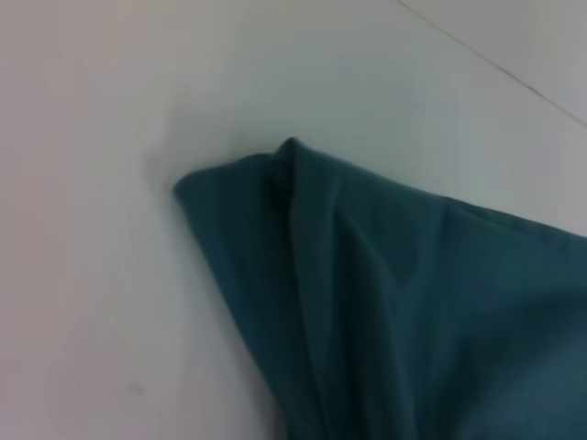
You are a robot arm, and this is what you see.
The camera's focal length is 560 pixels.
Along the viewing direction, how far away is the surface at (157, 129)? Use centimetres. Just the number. 20.8
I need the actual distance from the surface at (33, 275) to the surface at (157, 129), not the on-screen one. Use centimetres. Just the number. 6.9
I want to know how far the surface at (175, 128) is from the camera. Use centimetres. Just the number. 21.2
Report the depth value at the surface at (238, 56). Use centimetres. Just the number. 24.0
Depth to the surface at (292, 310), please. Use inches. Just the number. 8.7
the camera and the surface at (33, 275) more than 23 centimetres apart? nope
